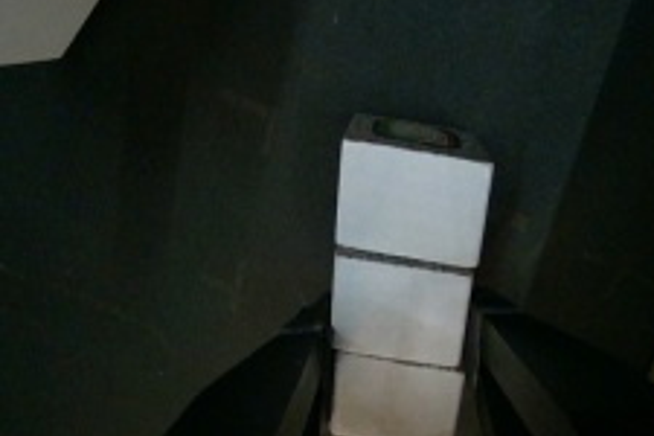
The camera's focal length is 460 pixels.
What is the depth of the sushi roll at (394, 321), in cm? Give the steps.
True size ≈ 3.6 cm
Edges: (332, 313), (464, 332)
Size in pixels = √((464 - 332)² + (332 - 313)²) = 133 px
Distance from the camera = focal length · true size / size in pixels = 460 · 3.6 / 133 = 12.5 cm
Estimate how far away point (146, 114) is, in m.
0.156
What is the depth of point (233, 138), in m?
0.156
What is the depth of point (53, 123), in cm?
15.9
